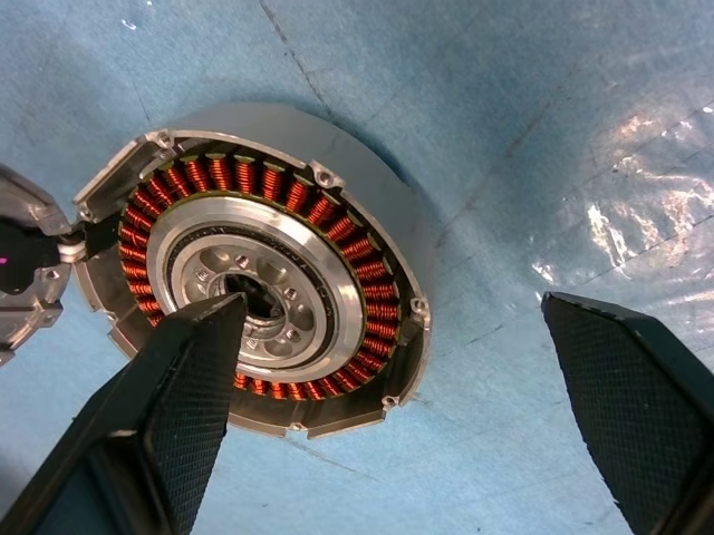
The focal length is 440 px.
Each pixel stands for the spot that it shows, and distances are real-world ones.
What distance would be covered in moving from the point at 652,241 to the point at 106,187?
0.449 feet

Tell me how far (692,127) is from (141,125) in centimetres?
13.8

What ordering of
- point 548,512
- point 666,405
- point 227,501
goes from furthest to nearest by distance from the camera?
point 227,501
point 548,512
point 666,405

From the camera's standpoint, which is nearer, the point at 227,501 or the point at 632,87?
the point at 632,87

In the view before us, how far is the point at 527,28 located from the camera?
9.1cm

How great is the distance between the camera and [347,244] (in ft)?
0.334

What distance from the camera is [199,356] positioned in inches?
2.98

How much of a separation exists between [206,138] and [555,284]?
0.097 meters

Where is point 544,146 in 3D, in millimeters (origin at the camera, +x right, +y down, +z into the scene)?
(44, -29, 103)

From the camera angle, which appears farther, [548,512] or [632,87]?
[548,512]

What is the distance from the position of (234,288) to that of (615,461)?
91 millimetres

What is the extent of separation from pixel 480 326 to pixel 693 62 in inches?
3.21

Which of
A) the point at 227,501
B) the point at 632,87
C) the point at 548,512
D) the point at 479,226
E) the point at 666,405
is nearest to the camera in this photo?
the point at 666,405

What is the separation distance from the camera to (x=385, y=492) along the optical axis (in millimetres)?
200

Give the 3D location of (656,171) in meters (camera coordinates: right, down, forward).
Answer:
(0.068, -0.023, 0.100)

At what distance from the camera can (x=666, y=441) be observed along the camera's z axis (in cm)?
6.4

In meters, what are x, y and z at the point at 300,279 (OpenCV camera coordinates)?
(-0.014, 0.002, 0.108)

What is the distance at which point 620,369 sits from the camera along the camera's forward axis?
74 millimetres

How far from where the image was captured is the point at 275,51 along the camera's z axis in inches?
4.15

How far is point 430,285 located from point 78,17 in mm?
114

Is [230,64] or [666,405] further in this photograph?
[230,64]

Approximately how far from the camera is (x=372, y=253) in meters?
0.103

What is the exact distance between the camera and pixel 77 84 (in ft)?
0.401
